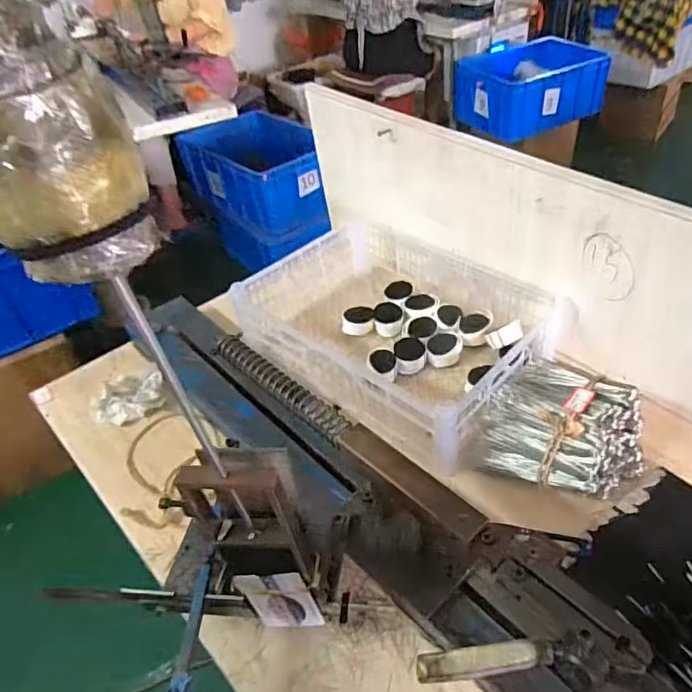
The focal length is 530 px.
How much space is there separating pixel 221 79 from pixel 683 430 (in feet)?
6.935

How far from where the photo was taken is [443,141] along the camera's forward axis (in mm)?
728

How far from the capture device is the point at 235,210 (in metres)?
1.923

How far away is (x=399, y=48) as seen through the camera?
2.300m

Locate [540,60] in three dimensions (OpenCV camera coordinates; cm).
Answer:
(86.5, -124.8, 233.0)

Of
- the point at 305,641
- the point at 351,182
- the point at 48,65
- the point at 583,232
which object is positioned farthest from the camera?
the point at 351,182

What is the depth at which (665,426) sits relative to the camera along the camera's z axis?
636 mm

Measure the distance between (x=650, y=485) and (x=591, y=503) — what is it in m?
0.074

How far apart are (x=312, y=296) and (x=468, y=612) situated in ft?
1.888

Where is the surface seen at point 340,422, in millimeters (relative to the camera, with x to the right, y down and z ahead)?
(-3, 77, 531)

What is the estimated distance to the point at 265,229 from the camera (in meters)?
1.952

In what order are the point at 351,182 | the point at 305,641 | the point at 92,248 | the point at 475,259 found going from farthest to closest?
the point at 351,182 > the point at 475,259 > the point at 305,641 > the point at 92,248

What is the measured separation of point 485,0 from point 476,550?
237.0 cm

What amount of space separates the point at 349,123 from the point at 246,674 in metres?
0.744

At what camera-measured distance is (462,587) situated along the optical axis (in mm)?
486

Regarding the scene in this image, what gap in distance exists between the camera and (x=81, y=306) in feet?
4.869

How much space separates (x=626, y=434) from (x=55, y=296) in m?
1.351

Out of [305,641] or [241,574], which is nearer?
[241,574]

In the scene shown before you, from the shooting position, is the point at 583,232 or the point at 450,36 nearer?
the point at 583,232

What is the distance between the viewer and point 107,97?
0.711 ft

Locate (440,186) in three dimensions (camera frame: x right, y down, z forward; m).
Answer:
(0.139, -0.224, 0.759)

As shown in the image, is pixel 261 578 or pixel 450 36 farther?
pixel 450 36

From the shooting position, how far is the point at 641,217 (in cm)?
55.2
